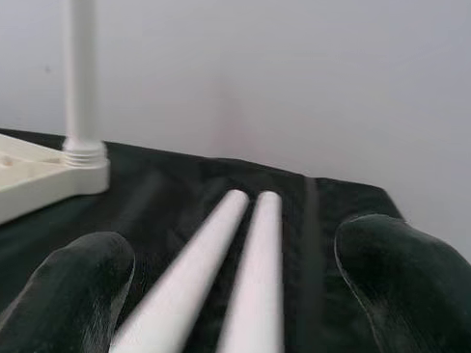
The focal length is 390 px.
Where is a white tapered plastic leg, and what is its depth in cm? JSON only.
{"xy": [149, 343], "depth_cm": 18.7}
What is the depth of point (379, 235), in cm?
8.4
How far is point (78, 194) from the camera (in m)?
0.449
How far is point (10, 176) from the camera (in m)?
0.421
